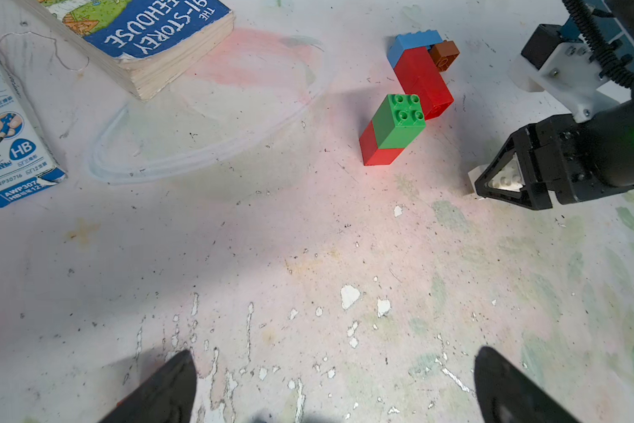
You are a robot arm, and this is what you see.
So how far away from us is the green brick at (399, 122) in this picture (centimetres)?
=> 25.1 cm
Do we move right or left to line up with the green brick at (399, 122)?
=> right
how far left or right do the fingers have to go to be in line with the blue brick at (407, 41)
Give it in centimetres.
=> 9.0 cm to the right
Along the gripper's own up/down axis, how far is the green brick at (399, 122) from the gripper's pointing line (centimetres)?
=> 2.4 cm up
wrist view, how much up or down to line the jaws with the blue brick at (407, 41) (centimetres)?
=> 8.3 cm up
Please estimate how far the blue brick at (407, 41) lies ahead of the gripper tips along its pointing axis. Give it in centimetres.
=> 32.8 cm
